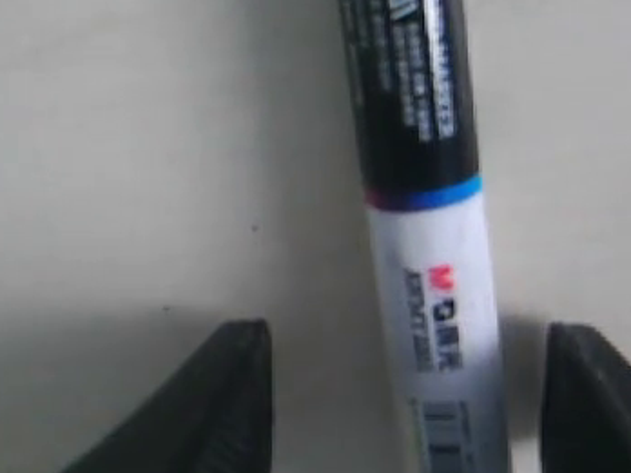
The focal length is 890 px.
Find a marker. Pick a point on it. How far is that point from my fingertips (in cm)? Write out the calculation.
Where the fingertips would meet: pixel (418, 389), depth ≈ 12.0 cm
Marker: pixel (421, 154), depth ≈ 9.9 cm
Ahead = object depth − fingertip depth = 9.9 − 12.0 = -2.1 cm
Right of the fingertips ≈ 0.0 cm
Down from the fingertips ≈ -3.2 cm
Distance = √(ahead² + right² + down²) = √((-2.1)² + 0.0² + (-3.2)²) = 3.8 cm
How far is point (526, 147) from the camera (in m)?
0.115
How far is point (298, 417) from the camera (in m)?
0.130
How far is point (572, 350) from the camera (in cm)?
10.7
